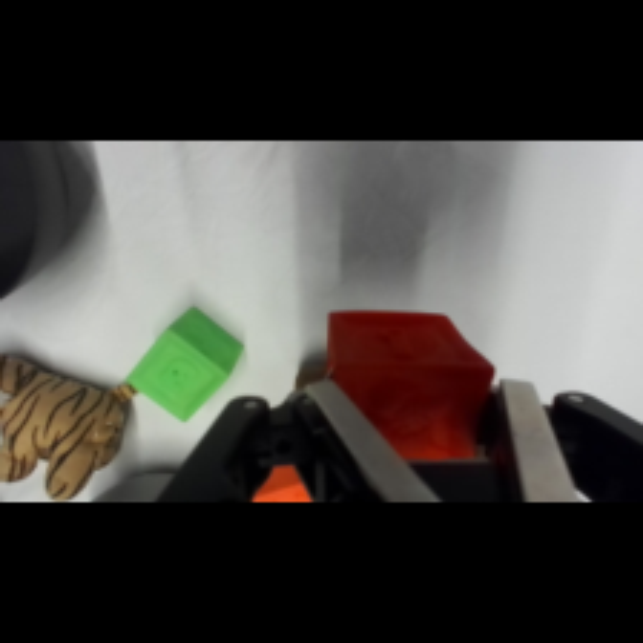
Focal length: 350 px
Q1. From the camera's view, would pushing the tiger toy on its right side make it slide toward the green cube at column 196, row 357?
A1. No

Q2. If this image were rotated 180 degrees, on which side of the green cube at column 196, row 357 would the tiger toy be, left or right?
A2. Right

